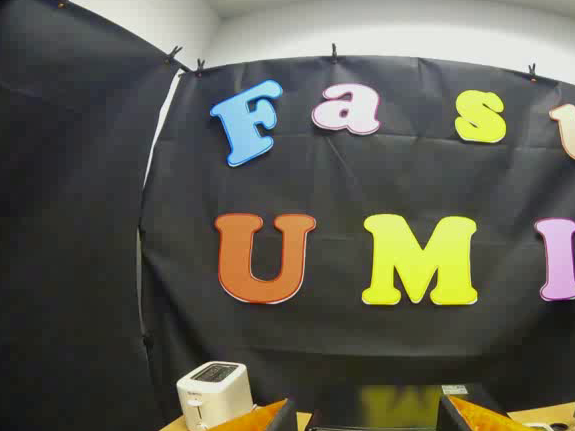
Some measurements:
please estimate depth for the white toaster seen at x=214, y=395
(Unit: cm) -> From the lens, the white toaster seen at x=214, y=395 is about 53.1 centimeters away.
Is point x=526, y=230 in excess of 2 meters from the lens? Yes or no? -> no
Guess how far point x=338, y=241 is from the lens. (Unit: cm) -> The camera is separated from point x=338, y=241 by 85.3 centimeters.
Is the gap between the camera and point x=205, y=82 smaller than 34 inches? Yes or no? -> no
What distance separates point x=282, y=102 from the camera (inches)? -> The distance from the camera to point x=282, y=102 is 40.8 inches.
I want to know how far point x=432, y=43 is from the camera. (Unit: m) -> Along the camera's viewing axis, point x=432, y=43 is 1.064 meters out.
